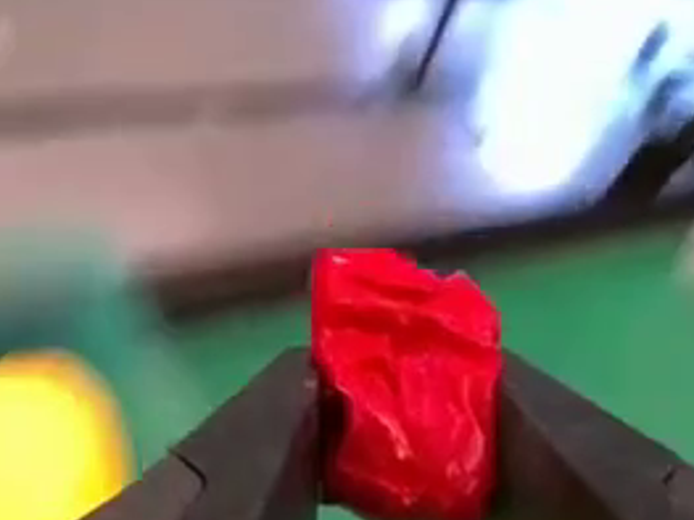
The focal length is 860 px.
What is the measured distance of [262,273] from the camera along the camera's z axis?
0.365 meters

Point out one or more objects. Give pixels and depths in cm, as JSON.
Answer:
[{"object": "bright red berry", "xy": [407, 389], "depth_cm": 9.4}]

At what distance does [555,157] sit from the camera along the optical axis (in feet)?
7.967

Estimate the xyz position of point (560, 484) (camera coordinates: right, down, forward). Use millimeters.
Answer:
(18, 19, 75)

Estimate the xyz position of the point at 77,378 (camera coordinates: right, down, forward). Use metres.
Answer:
(-0.083, 0.037, 0.260)

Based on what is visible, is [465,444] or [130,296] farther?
[130,296]

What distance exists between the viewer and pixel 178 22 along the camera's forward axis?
2.345 metres

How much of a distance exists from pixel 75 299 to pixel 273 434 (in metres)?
0.205

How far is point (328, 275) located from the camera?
0.103 metres

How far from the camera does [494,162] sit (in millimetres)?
2304

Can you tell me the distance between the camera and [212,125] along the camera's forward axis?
6.704 feet

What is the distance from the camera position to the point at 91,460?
225mm

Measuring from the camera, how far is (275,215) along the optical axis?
1.872 meters

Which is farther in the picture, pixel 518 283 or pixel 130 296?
pixel 518 283

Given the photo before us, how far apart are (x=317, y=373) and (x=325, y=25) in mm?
2586

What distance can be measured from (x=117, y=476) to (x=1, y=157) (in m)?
1.662

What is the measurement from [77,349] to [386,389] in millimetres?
197

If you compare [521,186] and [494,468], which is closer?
[494,468]
